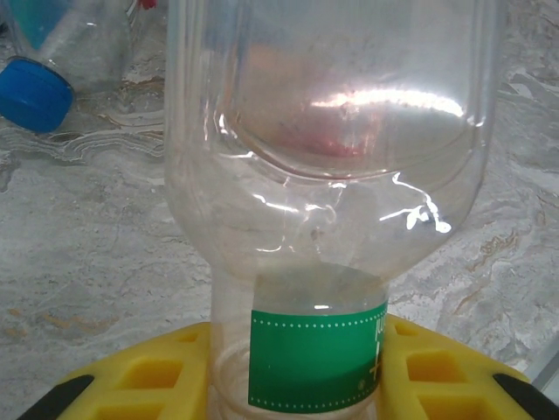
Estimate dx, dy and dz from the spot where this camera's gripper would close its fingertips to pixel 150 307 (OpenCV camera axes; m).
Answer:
(-0.072, 0.016, 0.088)

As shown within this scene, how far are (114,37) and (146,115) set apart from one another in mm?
48

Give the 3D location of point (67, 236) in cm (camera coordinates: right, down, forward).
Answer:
(-11.3, 1.4, 17.8)

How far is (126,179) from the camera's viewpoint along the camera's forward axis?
0.651ft

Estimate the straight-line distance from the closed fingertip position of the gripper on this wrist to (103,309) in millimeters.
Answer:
123

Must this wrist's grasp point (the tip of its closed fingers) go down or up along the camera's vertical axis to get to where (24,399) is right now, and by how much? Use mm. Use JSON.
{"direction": "down", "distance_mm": 49}

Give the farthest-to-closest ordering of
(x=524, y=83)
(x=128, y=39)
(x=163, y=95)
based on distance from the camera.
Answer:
1. (x=524, y=83)
2. (x=163, y=95)
3. (x=128, y=39)

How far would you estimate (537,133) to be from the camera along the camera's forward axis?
14.40 inches

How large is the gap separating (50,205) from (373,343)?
18.2 centimetres

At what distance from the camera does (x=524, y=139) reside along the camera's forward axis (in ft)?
1.159

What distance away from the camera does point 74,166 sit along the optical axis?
19.1cm

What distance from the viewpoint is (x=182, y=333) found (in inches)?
3.15

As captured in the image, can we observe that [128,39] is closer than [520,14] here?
Yes

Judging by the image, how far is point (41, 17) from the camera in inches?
6.53

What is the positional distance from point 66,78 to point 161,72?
0.070 m

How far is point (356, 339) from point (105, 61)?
0.192 meters

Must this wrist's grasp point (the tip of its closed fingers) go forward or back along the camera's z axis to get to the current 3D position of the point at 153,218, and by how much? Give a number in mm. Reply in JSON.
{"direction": "forward", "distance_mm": 104}

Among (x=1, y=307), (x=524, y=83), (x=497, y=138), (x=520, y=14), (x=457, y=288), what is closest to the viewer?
(x=1, y=307)

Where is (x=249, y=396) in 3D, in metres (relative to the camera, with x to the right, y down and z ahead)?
(-0.007, 0.037, 0.068)

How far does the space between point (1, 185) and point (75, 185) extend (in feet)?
0.110

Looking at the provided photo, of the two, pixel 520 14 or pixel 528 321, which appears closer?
pixel 528 321

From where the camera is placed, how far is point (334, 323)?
0.067 metres

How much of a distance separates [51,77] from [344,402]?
7.38 inches

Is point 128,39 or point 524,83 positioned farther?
point 524,83

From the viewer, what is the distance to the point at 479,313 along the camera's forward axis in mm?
255

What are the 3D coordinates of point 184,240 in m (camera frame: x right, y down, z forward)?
(-0.057, 0.017, 0.199)

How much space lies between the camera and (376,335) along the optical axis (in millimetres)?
72
